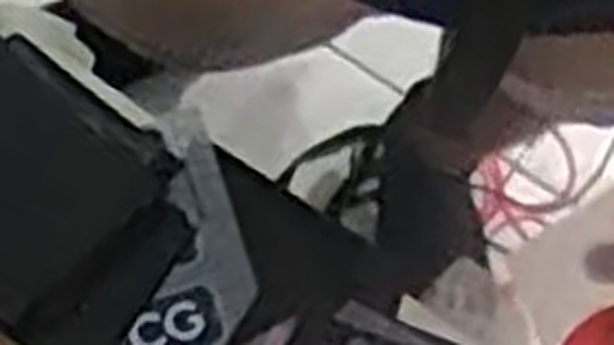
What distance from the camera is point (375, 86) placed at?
1.337 m

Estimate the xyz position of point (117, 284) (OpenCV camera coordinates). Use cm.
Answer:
(-8.7, 5.1, 71.1)

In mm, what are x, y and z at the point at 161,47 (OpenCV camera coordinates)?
(-86, -74, 929)

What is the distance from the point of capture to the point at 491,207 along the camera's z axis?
133.2cm

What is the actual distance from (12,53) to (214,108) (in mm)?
572

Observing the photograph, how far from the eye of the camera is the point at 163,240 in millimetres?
718

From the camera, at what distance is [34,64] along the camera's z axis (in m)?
0.735

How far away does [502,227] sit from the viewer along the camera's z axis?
1330 mm

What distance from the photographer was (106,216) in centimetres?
71.9

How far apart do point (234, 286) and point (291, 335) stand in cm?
3.4

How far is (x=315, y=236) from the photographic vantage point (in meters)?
1.204

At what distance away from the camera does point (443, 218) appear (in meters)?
1.242

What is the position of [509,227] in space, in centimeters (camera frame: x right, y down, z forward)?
(17.4, 4.7, 133.2)

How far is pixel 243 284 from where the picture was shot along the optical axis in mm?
713

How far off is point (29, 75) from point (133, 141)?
0.188 feet
